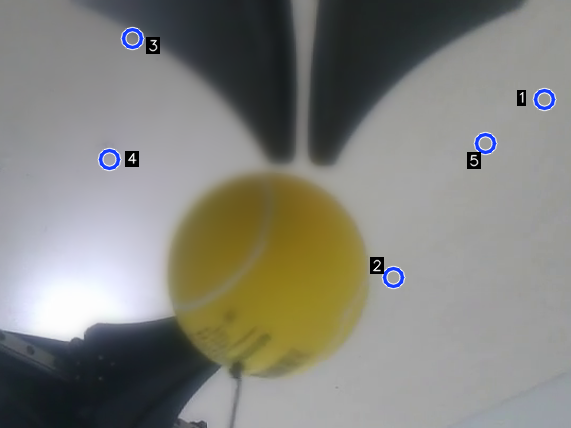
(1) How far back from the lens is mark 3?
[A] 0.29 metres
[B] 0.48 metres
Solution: A
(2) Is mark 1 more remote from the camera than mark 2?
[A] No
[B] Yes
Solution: A
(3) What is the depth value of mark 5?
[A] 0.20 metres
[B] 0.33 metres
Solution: B
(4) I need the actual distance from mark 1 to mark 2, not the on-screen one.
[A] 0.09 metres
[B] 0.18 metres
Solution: B
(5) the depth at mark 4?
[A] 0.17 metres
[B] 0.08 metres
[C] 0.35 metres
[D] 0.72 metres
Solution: C
